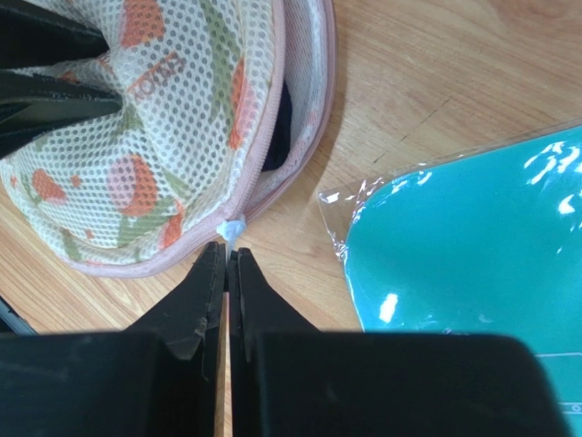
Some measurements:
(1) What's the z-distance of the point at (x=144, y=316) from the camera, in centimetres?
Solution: approximately 8.8 centimetres
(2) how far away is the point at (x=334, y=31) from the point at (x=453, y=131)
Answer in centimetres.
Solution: approximately 5.1 centimetres
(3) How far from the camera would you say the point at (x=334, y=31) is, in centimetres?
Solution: approximately 15.4 centimetres
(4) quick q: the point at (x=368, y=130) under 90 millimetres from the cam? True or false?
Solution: false
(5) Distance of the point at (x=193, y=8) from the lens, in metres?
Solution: approximately 0.150 metres
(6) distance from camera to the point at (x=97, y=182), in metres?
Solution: approximately 0.174 metres
